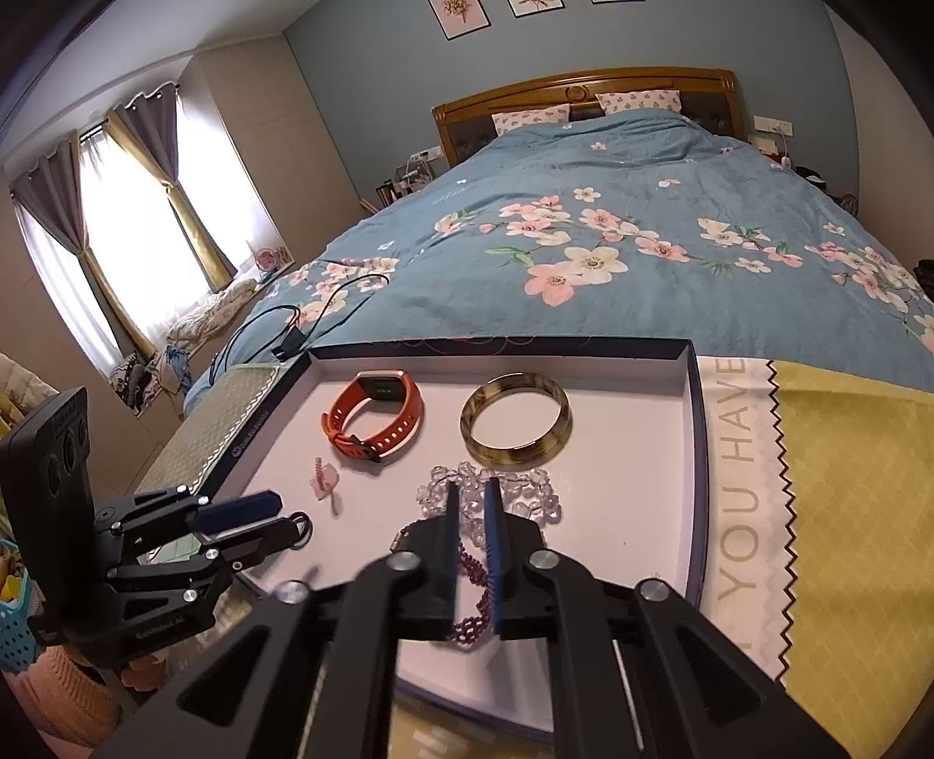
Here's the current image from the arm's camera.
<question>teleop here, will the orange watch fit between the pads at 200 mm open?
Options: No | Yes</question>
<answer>Yes</answer>
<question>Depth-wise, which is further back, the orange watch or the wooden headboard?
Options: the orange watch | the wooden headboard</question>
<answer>the wooden headboard</answer>
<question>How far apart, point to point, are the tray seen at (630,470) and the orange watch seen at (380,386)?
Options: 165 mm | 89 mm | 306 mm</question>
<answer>165 mm</answer>
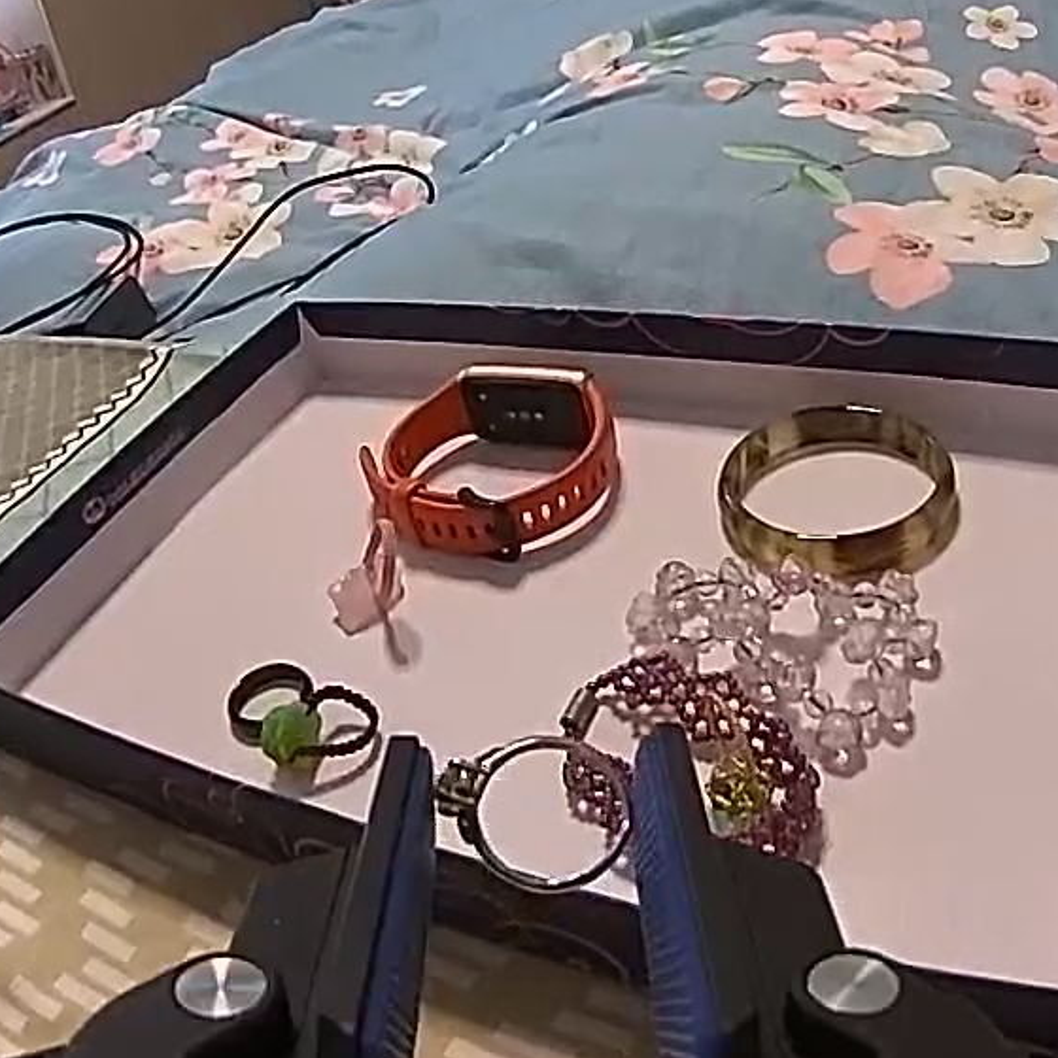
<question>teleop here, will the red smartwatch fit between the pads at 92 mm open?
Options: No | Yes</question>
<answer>Yes</answer>
